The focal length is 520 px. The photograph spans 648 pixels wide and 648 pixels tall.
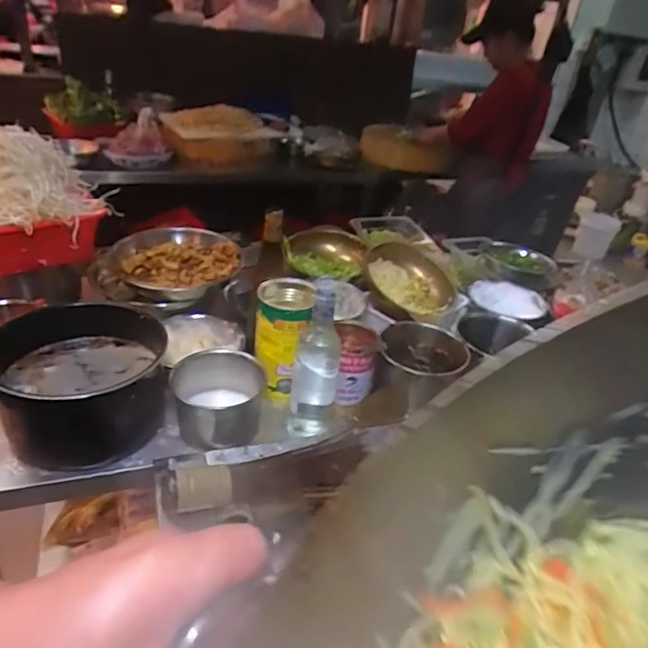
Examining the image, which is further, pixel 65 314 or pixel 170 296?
pixel 170 296

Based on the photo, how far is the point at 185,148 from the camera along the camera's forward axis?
167.8cm

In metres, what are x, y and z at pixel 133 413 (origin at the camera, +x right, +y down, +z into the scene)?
(-0.301, 0.141, 0.828)

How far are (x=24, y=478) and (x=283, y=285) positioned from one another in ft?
1.495

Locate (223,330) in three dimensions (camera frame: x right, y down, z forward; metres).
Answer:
(-0.185, 0.012, 0.962)

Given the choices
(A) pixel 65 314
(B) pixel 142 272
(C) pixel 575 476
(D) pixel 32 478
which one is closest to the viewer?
(C) pixel 575 476

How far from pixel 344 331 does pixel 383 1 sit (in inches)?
84.52

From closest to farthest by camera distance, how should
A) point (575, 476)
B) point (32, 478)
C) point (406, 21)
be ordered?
point (575, 476) → point (32, 478) → point (406, 21)

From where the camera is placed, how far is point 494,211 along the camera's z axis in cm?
178.7

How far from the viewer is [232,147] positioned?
1736 mm

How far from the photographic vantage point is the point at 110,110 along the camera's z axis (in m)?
1.689

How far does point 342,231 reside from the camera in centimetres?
123.6

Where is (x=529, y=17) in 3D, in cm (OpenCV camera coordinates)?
(59.7, -89.2, 152.4)

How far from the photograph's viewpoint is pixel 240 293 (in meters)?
1.112

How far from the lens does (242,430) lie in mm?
890

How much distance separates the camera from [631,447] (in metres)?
0.300

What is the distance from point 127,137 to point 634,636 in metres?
1.747

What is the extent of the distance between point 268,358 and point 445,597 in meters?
0.552

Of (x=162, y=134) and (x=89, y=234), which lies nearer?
(x=89, y=234)

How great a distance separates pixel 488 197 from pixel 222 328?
1189 mm

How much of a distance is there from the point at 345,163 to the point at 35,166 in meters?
1.293

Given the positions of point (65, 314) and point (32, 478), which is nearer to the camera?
point (32, 478)

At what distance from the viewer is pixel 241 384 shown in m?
0.836
